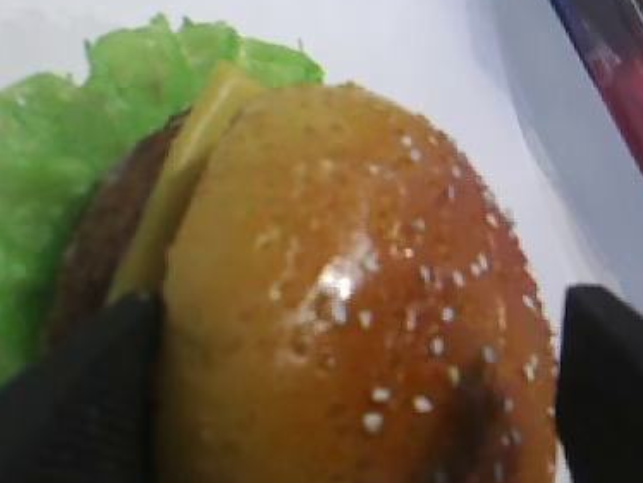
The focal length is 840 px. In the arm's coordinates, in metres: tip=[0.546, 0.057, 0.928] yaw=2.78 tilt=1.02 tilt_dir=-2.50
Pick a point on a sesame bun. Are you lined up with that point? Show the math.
Sesame bun: at (358, 372)
Going straight down, the gripper lands at: (365, 379)
Gap right in the picture ≈ -0.016 m
Gap up in the picture ≈ -0.004 m
Picture right, in the arm's axes = (cos(yaw), sin(yaw)) = (cos(2.78), sin(2.78)) = (-0.935, 0.354)
Picture up, in the arm's axes = (-sin(yaw), cos(yaw)) = (-0.354, -0.935)
Move = gap right × picture right + gap up × picture up = -0.016 × (-0.935, 0.354) + (-0.004) × (-0.354, -0.935) = (0.016, -0.002) m
Goal = tip + move = (0.546, 0.057) + (0.016, -0.002) = (0.562, 0.055) m
Length of the move = √(0.016² + (-0.002)²) = 0.016 m
Lined up (within 0.02 m)? 0.016 < 0.02, so yes
